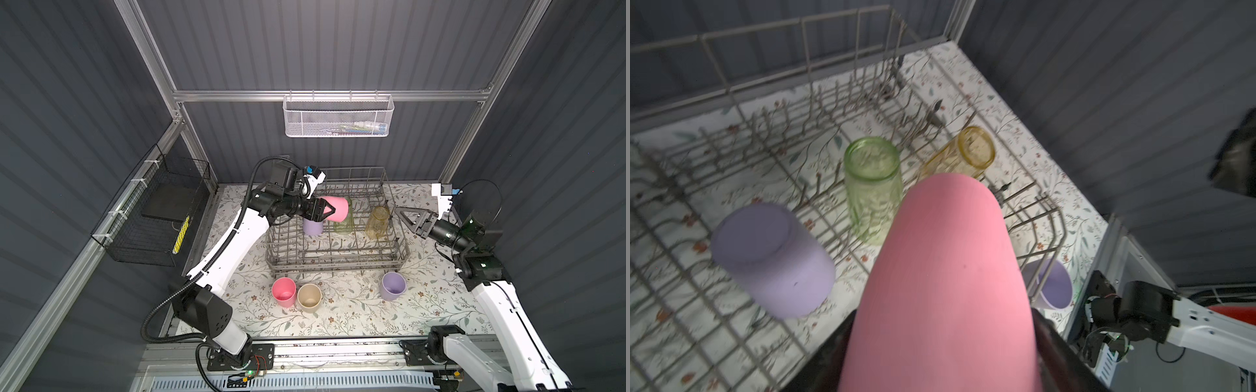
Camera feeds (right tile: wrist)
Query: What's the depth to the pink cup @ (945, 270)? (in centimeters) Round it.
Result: 7 centimeters.
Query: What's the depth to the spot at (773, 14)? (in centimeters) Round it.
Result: 35 centimeters.
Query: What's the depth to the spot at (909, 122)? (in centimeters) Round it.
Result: 48 centimeters.
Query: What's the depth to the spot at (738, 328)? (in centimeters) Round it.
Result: 27 centimeters.
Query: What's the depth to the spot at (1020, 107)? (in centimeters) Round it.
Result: 69 centimeters.
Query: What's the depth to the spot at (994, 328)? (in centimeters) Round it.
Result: 6 centimeters.
